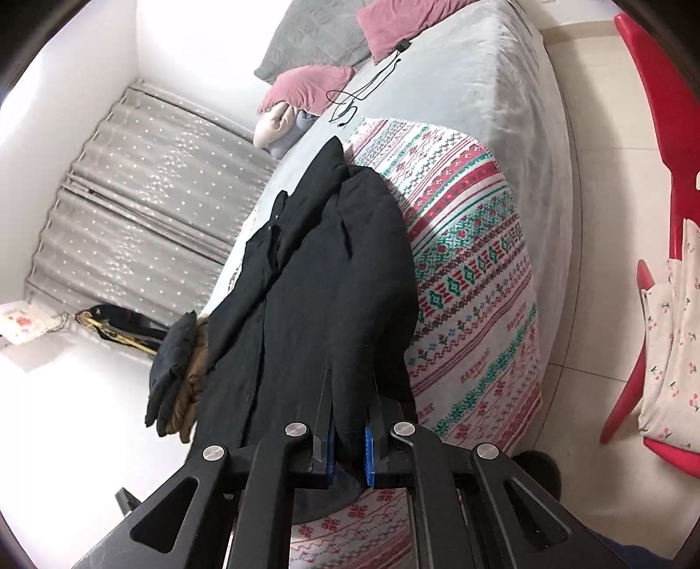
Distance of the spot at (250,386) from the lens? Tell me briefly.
Its depth is about 356 mm.

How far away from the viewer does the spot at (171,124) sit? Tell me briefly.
1805 mm from the camera.

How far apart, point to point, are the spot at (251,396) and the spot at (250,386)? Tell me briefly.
Somewhere around 22 mm.

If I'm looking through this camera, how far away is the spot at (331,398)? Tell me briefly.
The camera is 91 mm from the spot at (331,398).

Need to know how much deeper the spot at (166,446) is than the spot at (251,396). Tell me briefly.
Approximately 1043 mm.

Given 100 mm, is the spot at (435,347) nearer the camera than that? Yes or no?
No.

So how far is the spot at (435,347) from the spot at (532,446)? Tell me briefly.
417 mm or so.

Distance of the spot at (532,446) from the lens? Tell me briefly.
That's 387 mm.

